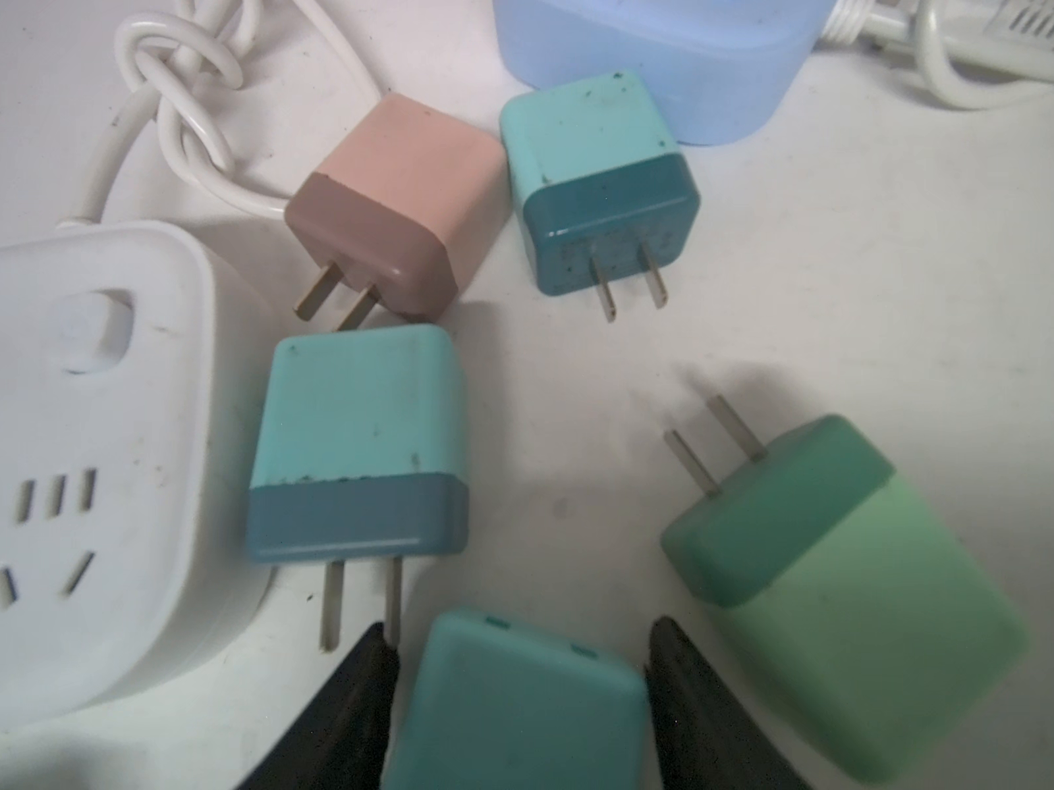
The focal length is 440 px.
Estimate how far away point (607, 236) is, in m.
0.107
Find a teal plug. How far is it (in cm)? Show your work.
Pixel: (605, 190)
Endpoints: (520, 219), (690, 176)
Size in pixels = sqrt((690 - 520)^2 + (219 - 176)^2) = 175 px
True size: about 4.1 cm
Distance from the camera = focal length * true size / size in pixels = 440 * 4.1 / 175 = 10.3 cm
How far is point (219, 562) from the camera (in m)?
0.088
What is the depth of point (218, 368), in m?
0.094
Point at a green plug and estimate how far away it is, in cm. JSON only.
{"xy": [863, 621], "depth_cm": 7.5}
